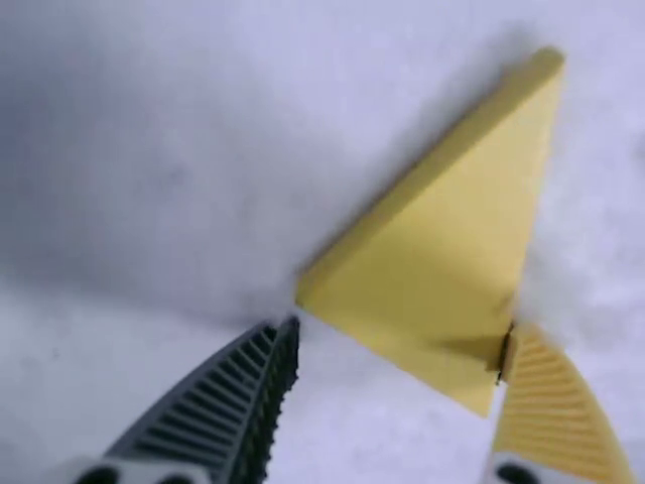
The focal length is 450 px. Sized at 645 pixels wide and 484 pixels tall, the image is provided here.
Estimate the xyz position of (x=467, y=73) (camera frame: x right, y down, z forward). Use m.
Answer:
(0.025, -0.030, 0.080)

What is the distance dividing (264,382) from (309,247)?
0.101ft

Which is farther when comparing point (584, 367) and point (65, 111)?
point (584, 367)

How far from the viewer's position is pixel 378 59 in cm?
7.8

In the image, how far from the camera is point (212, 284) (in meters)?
0.108

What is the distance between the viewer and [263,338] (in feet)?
0.358

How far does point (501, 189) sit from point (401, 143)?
22mm

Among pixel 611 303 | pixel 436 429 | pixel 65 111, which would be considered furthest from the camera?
pixel 436 429

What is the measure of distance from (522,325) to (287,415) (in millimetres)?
72

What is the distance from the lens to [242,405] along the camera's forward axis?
0.091 meters

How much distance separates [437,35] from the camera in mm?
76

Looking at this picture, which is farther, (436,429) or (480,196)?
(436,429)

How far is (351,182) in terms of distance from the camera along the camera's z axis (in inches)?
3.62

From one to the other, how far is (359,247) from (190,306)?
0.044 m

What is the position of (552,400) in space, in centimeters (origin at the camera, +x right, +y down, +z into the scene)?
(4.6, 3.1, 9.1)

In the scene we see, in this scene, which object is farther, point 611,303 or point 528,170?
point 611,303

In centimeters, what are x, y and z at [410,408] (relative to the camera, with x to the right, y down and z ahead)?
(2.6, 4.9, 13.6)

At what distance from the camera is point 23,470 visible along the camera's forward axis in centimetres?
15.4

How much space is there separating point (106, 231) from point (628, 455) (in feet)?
0.581

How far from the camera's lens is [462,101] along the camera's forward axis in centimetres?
8.3

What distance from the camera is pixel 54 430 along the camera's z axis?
14.0cm

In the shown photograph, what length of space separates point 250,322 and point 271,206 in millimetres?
35

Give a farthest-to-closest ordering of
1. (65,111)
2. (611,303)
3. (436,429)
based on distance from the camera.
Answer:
(436,429), (611,303), (65,111)
